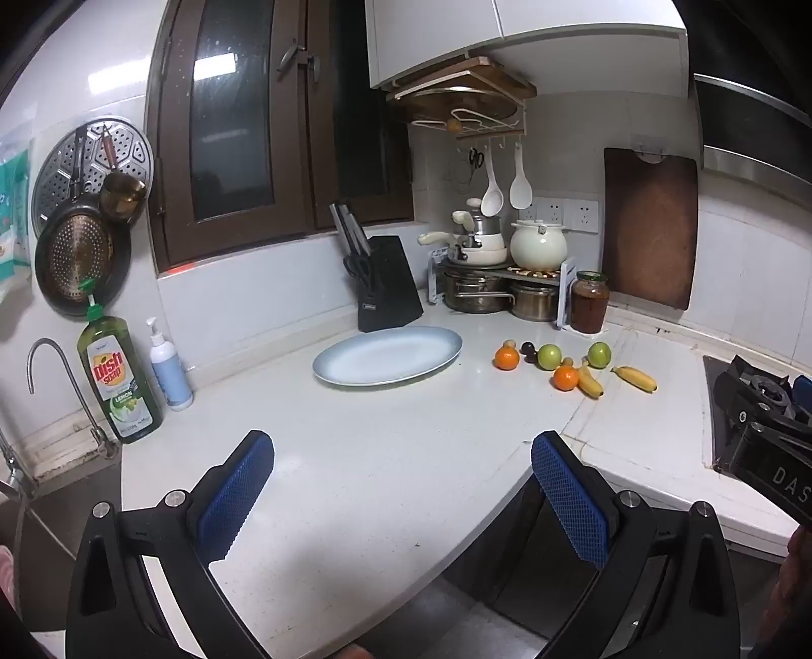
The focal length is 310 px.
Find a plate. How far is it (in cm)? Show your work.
Position in the image: (393, 355)
Endpoints: (314, 372), (462, 341)
Span in the image = sqrt((462 - 314)^2 + (372 - 341)^2) = 151 px
Actual span: about 30.8 cm
Depth = focal length * actual span / span in the image = 310 * 30.8 / 151 = 63.2 cm
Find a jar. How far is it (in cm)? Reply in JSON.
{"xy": [590, 291], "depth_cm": 63.7}
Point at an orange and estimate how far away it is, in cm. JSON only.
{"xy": [565, 378], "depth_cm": 47.3}
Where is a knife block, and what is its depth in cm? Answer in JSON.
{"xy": [387, 305], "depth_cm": 74.0}
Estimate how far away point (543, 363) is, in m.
0.539
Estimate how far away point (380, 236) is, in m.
0.746
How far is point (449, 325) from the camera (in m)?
0.790
